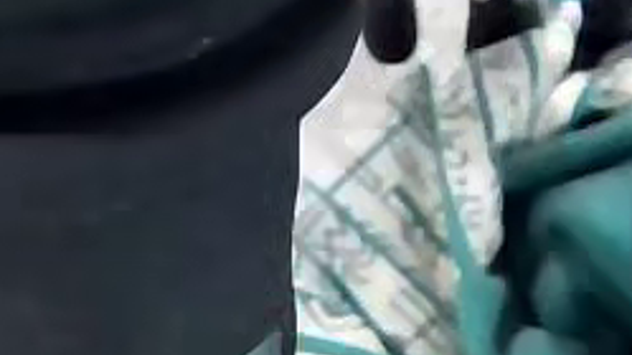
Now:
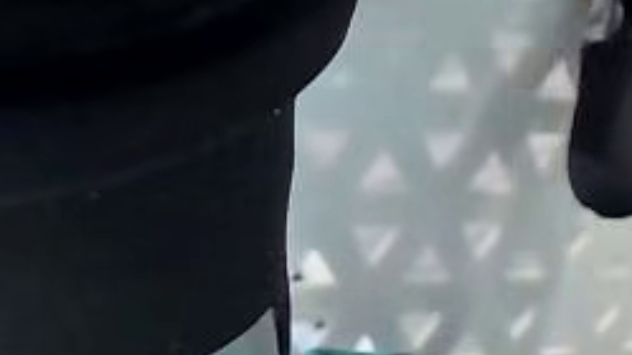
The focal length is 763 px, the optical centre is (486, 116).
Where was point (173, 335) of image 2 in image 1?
on the gripper
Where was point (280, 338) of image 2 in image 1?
on the gripper
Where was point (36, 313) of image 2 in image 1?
on the gripper
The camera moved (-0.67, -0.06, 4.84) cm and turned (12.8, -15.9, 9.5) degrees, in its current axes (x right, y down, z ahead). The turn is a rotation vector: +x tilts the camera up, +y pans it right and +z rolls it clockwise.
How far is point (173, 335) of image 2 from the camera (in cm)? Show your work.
Same point in image 1: it moves with the camera, so can't triangulate
Depth by eye: about 6.5 cm
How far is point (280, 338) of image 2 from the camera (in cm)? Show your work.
Same point in image 1: it moves with the camera, so can't triangulate
Depth by eye: about 7.5 cm
